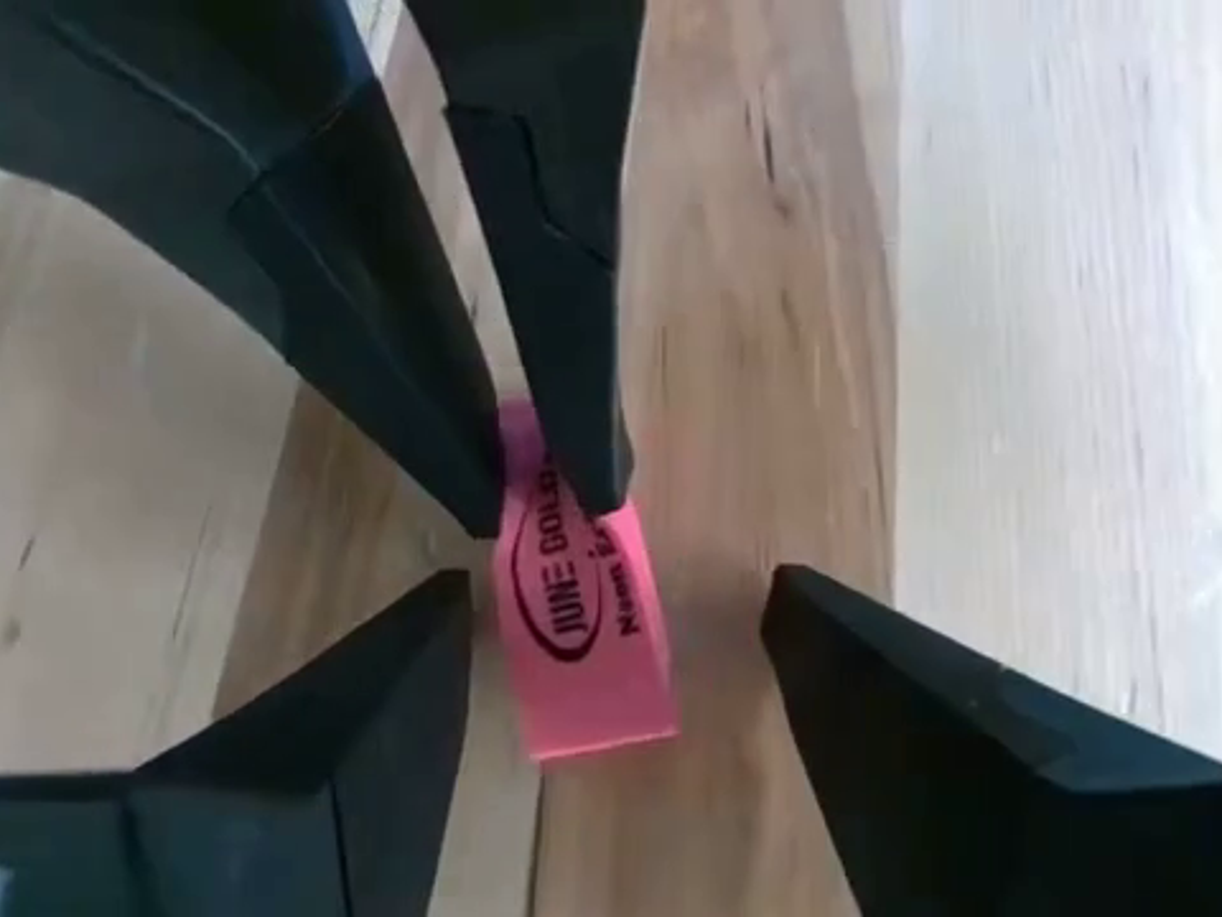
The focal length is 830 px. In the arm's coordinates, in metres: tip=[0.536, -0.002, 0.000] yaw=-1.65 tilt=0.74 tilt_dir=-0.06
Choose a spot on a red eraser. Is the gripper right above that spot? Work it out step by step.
Red eraser: at (576, 594)
Going straight down, the gripper lands at: (636, 599)
Gap right in the image ≈ -0.008 m
Gap up in the image ≈ 0.000 m
Image right, in the arm's axes = (cos(yaw), sin(yaw)) = (cos(-1.65), sin(-1.65)) = (-0.079, -0.997)
Image up, in the arm's axes = (-sin(yaw), cos(yaw)) = (0.997, -0.079)
Move = gap right × image right + gap up × image up = -0.008 × (-0.079, -0.997) + 0.000 × (0.997, -0.079) = (0.001, 0.008) m
Target = tip + move = (0.536, -0.002) + (0.001, 0.008) = (0.537, 0.006) m
Distance to move = √(0.001² + 0.008²) = 0.008 m
Lined up (within 0.02 m)? 0.008 < 0.02, so yes
